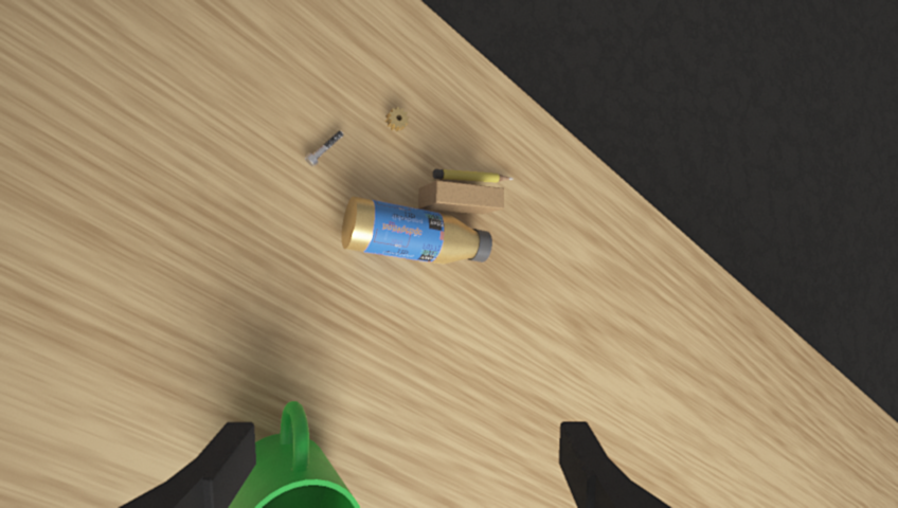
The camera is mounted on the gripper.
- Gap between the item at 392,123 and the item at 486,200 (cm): 5.5 centimeters
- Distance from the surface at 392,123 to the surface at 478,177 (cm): 9.7 centimeters
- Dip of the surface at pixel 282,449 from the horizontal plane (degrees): 89°
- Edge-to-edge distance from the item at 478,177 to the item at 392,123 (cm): 4.6 centimeters
